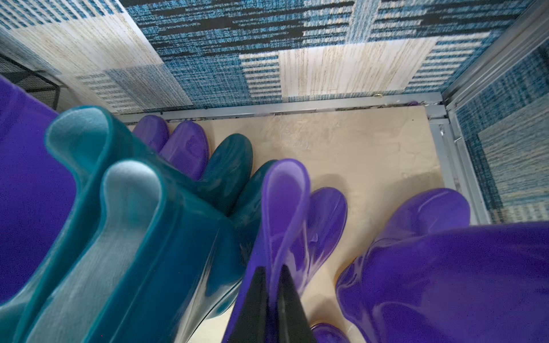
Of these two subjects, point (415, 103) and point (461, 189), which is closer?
point (461, 189)

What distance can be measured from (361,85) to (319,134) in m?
0.129

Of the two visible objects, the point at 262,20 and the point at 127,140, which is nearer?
the point at 127,140

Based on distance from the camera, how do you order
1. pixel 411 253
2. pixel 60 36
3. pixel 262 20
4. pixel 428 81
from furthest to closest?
pixel 428 81 → pixel 60 36 → pixel 262 20 → pixel 411 253

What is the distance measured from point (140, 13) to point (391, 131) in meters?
0.457

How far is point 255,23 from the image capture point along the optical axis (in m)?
0.292

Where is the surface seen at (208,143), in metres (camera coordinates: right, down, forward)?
(-0.128, -0.051, 0.392)

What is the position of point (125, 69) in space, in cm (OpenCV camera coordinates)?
(-28.0, -18.0, 36.9)

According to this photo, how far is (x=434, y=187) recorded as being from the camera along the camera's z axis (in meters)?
0.336

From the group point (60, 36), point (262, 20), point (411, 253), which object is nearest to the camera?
point (411, 253)

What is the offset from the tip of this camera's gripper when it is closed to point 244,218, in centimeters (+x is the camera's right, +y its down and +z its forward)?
(-4.0, 1.7, 18.8)

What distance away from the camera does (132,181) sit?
0.101 meters

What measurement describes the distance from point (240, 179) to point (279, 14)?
0.795 ft

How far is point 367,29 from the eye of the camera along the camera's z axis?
11.67 inches

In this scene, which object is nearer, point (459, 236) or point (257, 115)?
point (459, 236)

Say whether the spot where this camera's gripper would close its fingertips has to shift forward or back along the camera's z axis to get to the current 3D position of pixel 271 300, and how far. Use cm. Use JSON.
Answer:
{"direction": "back", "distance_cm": 2.1}

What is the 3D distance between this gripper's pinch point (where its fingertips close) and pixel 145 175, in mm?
81

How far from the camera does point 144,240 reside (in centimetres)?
8.7

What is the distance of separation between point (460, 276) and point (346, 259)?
7.69 inches

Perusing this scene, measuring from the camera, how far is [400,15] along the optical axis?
27.8cm

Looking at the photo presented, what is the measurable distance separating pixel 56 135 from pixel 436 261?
286mm

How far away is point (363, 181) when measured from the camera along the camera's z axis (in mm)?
352

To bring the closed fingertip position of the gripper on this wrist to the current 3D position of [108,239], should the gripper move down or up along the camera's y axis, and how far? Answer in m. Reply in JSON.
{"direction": "up", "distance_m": 0.019}

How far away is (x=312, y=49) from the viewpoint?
12.94 inches

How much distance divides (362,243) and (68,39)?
1.905 feet

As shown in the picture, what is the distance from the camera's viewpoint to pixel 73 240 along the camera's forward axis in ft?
0.336

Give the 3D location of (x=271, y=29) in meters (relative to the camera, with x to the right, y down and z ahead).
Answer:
(0.000, -0.203, 0.300)
